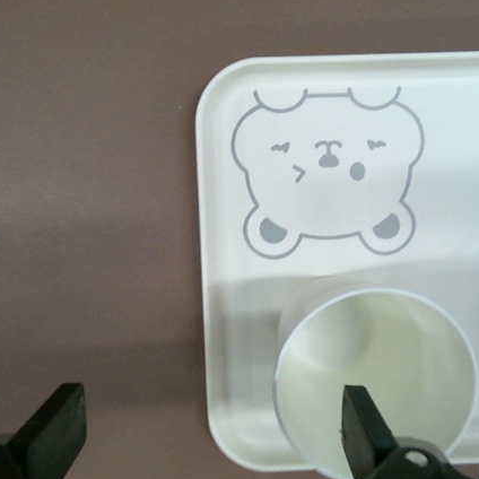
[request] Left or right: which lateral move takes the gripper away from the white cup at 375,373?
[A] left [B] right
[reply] A
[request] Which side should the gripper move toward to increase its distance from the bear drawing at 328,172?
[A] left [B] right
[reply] A
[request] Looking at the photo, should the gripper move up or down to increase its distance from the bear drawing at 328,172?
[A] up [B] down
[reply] B
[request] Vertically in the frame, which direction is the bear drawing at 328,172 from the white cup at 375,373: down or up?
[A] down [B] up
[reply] B
